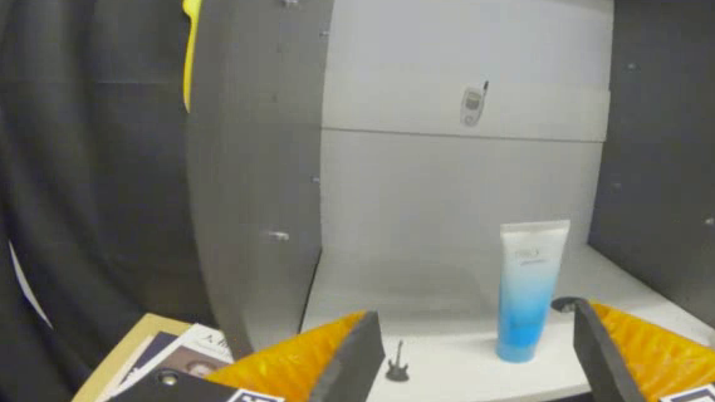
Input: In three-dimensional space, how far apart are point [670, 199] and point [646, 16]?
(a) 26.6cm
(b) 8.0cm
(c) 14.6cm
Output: a
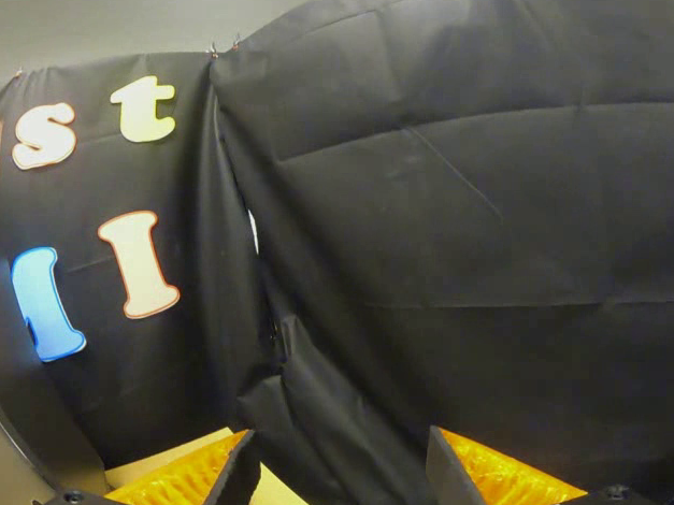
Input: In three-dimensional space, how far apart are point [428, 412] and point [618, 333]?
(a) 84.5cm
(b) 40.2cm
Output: b
